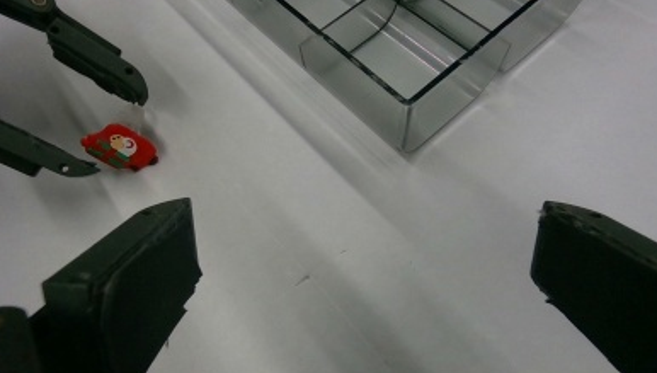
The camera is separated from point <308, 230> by 15.1 centimeters.
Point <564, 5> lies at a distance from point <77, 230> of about 23.4 centimeters.
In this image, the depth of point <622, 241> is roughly 6.6 centimeters.
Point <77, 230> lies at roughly 16.2 centimeters from the camera.
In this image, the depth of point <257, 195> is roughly 16.0 centimeters.
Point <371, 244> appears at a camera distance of 14.6 centimeters.
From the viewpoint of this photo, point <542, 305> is 13.1 centimeters away.
